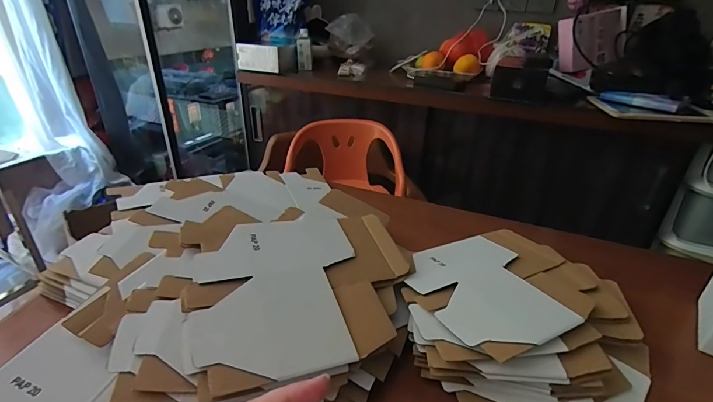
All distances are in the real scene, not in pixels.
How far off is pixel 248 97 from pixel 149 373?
4.052 feet

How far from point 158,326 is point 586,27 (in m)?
1.268

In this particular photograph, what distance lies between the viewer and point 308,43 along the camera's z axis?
1.301 meters

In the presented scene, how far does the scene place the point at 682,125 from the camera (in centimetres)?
92.7

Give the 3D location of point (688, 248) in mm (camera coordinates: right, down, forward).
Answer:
(916, 130, 1040)

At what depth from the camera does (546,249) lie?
56.1cm

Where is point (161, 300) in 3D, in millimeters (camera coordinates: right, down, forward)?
(-195, 99, 378)

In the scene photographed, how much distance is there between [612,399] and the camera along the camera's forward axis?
1.237 feet

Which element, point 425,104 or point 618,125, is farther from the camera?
point 425,104

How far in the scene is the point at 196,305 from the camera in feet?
1.187

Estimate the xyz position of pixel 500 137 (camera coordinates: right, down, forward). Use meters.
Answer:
(0.447, -0.197, 1.172)

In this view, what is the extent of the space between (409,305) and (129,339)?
280mm

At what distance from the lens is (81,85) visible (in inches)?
66.96

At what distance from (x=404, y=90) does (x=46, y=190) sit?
1.622 m

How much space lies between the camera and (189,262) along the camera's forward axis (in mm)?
409

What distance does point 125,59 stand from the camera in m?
1.890

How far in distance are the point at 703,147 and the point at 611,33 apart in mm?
404

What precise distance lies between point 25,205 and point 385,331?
1.880m

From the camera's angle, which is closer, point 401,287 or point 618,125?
point 401,287

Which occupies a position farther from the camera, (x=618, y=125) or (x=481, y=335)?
(x=618, y=125)

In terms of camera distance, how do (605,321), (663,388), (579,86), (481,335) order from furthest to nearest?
1. (579,86)
2. (663,388)
3. (605,321)
4. (481,335)

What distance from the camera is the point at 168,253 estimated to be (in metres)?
0.426

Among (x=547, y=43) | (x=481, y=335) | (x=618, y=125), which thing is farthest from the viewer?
(x=547, y=43)
